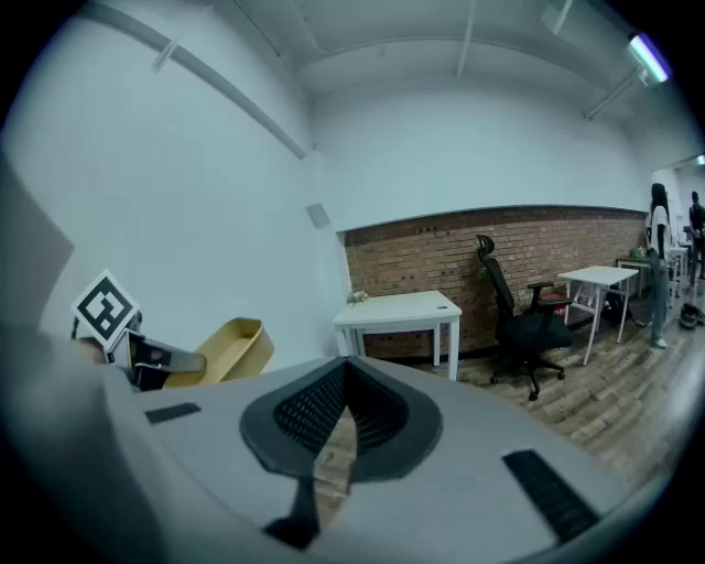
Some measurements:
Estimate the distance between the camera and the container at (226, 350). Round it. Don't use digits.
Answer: twenty-three centimetres
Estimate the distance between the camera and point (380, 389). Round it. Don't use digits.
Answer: seven centimetres
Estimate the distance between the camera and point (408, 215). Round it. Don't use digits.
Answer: one hundred twenty-seven centimetres
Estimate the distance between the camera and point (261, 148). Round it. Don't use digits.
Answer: eighty centimetres
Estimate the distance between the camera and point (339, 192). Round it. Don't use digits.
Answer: one hundred thirty-eight centimetres
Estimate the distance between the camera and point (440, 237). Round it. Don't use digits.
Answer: one hundred thirty-six centimetres
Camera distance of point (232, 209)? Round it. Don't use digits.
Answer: sixty-four centimetres
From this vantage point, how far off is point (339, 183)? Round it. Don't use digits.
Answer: one hundred thirty-seven centimetres
